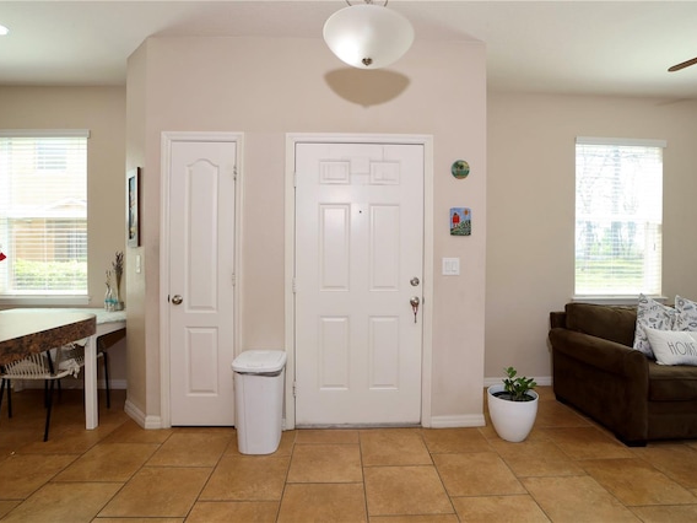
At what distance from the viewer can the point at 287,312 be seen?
117 inches

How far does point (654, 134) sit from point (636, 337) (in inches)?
86.5

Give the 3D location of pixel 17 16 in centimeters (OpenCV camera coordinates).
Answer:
(-224, -166, 275)

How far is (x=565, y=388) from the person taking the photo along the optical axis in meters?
3.38

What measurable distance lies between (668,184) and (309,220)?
3.66 metres

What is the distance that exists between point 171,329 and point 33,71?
2.66 m

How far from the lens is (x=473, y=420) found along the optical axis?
9.81 feet

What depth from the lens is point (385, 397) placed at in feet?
9.79

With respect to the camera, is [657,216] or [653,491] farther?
[657,216]

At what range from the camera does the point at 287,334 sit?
2.98 m

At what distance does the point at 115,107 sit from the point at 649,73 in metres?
4.85

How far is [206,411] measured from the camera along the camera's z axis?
299cm

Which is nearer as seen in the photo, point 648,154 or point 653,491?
point 653,491

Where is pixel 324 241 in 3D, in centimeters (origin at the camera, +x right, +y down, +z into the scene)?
(-18, -15, 298)

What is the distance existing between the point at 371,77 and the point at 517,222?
198 cm

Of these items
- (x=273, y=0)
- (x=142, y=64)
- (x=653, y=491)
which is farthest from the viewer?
(x=142, y=64)

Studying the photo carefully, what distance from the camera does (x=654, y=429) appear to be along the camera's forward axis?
2.63 m

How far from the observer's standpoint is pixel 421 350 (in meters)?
2.99

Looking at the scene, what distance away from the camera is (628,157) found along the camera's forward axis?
12.8 ft

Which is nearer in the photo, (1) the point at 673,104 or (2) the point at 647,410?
(2) the point at 647,410

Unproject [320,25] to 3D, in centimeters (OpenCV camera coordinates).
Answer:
(-19, -167, 280)

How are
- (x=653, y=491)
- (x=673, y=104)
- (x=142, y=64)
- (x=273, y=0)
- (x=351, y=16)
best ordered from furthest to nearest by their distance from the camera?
(x=673, y=104) > (x=142, y=64) > (x=273, y=0) > (x=653, y=491) > (x=351, y=16)

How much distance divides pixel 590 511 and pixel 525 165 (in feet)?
9.55
